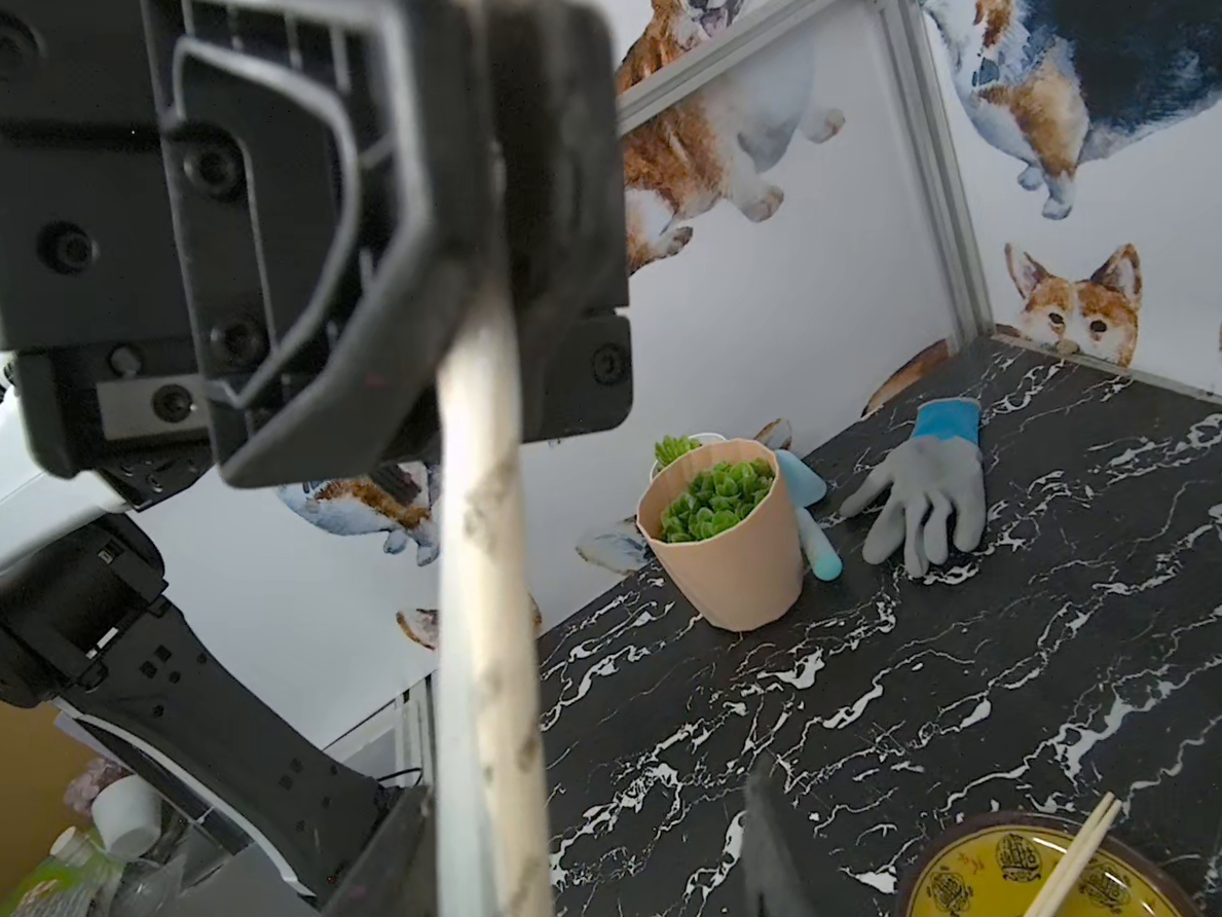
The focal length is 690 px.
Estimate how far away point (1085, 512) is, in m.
0.56
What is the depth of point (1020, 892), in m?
0.39
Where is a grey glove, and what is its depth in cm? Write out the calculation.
Position in the image: (934, 477)
Endpoints: (888, 455), (982, 532)
Size in the image = sqrt((982 - 888)^2 + (532 - 455)^2) = 122 px
Actual size: about 11.5 cm
Depth = focal length * actual size / size in the image = 690 * 11.5 / 122 = 65.0 cm
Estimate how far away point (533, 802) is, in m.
0.07
